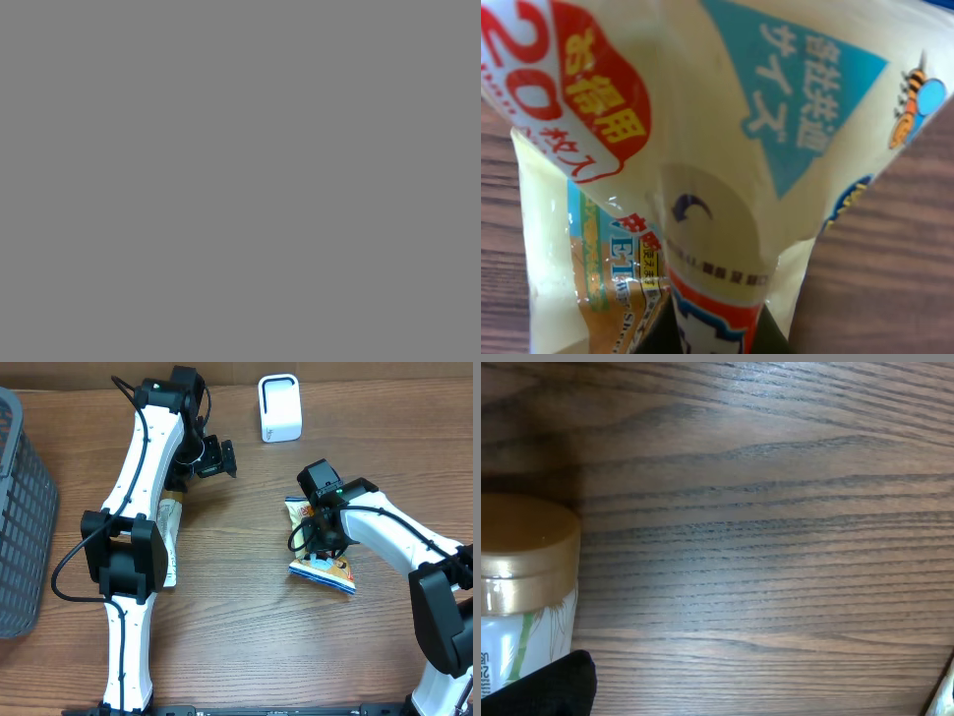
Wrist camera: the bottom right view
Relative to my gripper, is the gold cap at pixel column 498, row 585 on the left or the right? left
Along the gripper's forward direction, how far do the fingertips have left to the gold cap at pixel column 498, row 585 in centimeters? 2.4
